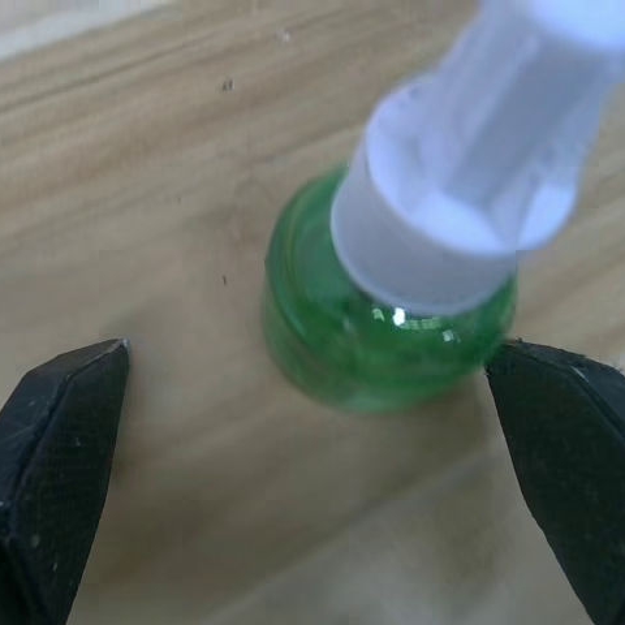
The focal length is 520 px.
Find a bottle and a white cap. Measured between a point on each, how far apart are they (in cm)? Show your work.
Bottle: pixel (397, 248), depth ≈ 6.3 cm
White cap: pixel (464, 179), depth ≈ 5.6 cm
Gap across the image ≈ 0.9 cm
Depth gap = 6.3 - 5.6 = 0.7 cm
Straight-line distance = sqrt(gap across the image^2 + depth gap^2) = sqrt(0.9^2 + 0.7^2) = 1.1 cm
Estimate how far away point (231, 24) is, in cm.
14.0
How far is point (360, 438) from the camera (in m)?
0.104
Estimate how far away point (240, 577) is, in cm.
9.4
